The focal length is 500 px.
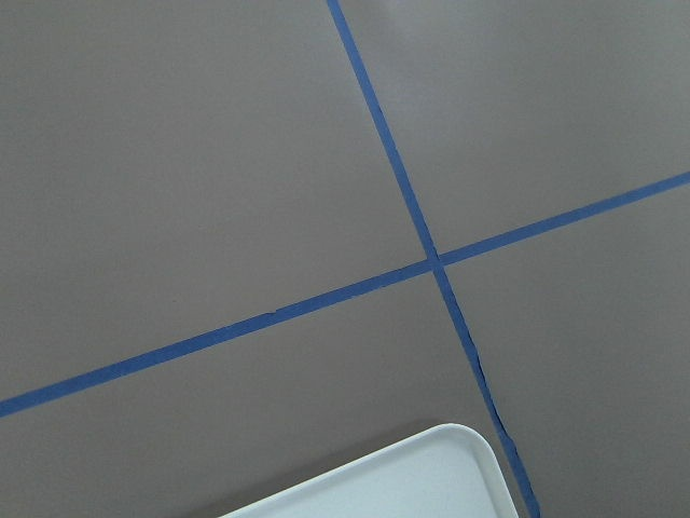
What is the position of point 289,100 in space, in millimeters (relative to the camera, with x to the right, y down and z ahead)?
(-46, -131, 409)

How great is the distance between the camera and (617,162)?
451 millimetres

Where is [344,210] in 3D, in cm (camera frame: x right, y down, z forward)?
(-0.1, -4.0, 39.5)

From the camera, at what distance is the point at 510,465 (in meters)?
0.372

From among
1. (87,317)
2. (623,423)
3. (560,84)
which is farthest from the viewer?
(560,84)

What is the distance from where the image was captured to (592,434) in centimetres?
38.7

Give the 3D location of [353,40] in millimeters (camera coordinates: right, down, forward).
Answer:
(6, -191, 433)

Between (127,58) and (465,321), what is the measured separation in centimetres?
33.5

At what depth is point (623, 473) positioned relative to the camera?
384 mm

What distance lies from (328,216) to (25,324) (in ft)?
0.733

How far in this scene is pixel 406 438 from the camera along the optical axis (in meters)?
0.354

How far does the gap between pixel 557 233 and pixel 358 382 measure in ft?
0.693

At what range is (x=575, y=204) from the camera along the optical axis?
43.3cm

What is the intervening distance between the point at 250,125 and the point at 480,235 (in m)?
0.205

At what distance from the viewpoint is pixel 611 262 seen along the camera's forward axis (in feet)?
1.397

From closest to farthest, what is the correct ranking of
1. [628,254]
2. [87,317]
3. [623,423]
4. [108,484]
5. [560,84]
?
[108,484], [87,317], [623,423], [628,254], [560,84]

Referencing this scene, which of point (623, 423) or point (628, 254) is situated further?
point (628, 254)

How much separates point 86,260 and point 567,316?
1.212 feet

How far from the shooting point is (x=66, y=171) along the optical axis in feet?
1.198

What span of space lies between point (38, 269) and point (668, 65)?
58.3 centimetres

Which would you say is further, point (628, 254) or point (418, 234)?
point (628, 254)

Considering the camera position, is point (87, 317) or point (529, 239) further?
point (529, 239)

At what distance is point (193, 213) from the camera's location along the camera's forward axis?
1.228 ft
